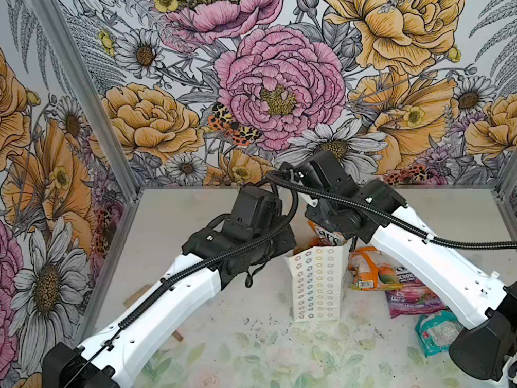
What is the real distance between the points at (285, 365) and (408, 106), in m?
0.739
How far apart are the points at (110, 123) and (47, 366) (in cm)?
83.5
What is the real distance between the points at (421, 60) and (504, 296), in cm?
68.1
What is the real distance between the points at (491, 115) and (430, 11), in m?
0.361
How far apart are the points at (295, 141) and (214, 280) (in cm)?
69.3
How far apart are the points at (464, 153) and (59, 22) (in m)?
1.097
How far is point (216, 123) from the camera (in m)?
1.093
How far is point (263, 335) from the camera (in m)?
0.926
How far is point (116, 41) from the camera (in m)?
0.921
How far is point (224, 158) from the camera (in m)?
1.187
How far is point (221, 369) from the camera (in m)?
0.880
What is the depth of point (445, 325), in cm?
87.5
